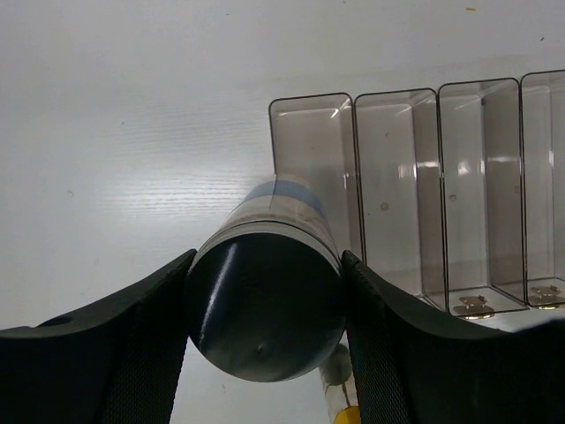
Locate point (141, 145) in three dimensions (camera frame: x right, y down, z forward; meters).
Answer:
(-0.155, -0.077, 0.380)

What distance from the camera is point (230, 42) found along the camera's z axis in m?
0.37

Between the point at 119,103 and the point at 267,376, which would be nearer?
the point at 267,376

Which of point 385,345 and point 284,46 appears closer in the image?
point 385,345

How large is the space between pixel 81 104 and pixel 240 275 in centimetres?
36.3

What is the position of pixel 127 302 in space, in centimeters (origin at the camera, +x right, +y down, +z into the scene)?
(-3.9, 2.2, 8.8)

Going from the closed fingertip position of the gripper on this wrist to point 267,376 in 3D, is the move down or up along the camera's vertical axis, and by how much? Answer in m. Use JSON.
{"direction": "down", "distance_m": 0.040}

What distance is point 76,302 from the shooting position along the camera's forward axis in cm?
39.8

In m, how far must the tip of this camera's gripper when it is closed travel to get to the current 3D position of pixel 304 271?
0.04

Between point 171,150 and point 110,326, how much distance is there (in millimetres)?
332

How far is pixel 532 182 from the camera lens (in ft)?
1.28

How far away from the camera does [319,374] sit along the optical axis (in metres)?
0.41

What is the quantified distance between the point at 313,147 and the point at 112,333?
33.2cm

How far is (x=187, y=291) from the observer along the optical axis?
0.377ft

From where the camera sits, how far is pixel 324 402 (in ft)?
1.36

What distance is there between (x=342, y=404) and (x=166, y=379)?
0.27 meters

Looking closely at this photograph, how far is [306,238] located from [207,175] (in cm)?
29.0

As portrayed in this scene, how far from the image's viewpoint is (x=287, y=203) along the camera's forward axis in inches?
6.11

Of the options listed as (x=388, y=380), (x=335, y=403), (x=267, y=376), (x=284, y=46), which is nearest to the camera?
(x=388, y=380)

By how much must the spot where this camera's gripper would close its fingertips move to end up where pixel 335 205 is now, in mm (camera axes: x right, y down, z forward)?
(65, -28, 241)

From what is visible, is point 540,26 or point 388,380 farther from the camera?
point 540,26

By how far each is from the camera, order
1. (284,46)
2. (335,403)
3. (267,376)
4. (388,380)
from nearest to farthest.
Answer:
(388,380)
(267,376)
(335,403)
(284,46)

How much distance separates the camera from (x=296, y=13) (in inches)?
14.45

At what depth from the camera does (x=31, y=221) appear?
1.270ft

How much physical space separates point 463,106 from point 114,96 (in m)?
0.38

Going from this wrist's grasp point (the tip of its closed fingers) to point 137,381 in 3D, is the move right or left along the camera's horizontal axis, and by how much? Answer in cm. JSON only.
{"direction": "left", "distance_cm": 3.1}

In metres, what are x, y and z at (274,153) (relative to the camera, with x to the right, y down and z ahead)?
(-0.009, -0.068, 0.383)
